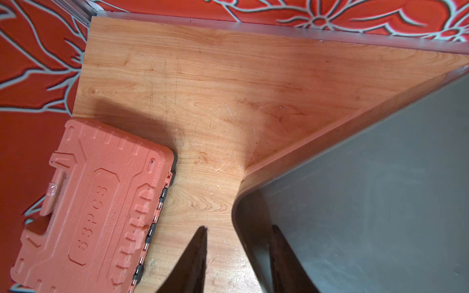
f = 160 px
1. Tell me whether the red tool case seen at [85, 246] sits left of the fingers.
Yes.
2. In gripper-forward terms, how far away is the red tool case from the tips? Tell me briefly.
About 99 mm, forward only.
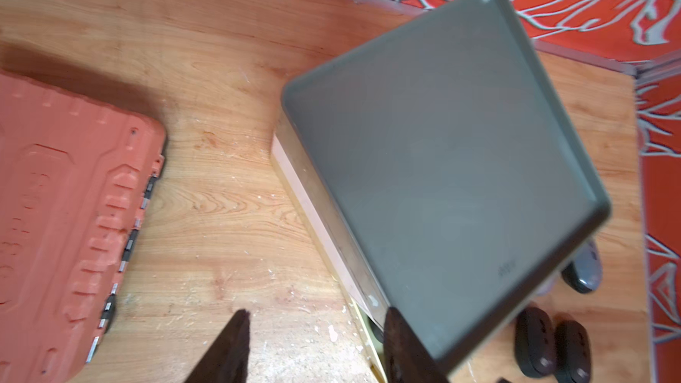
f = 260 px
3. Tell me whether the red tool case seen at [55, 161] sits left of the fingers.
Yes.
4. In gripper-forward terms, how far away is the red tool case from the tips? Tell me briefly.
About 176 mm, forward only.
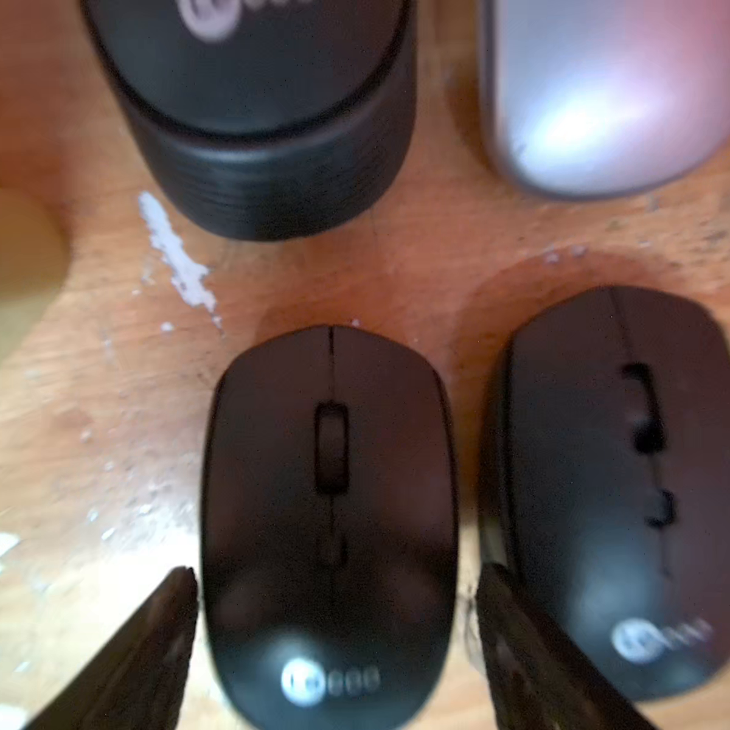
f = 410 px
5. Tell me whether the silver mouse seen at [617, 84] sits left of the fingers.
No.
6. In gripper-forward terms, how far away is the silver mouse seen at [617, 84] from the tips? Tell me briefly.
About 28 mm, forward only.
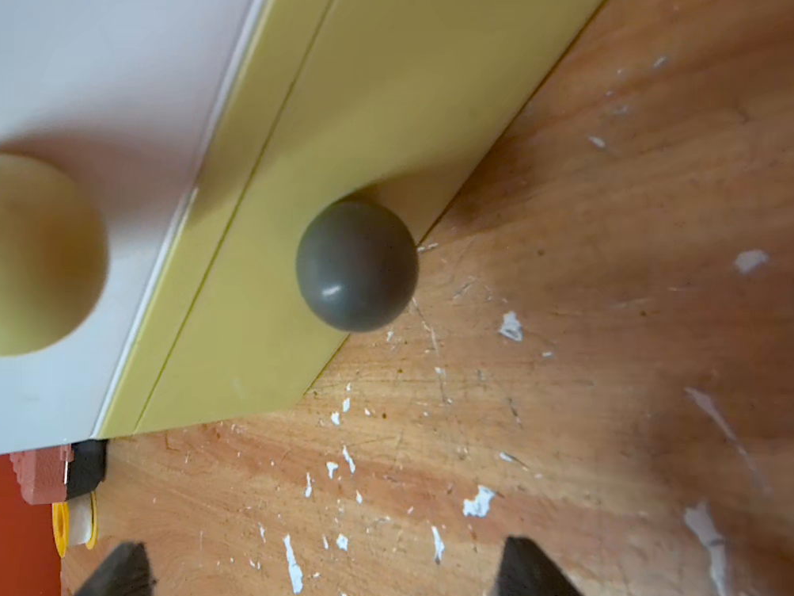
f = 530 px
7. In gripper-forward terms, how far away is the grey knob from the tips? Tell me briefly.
About 42 mm, forward only.
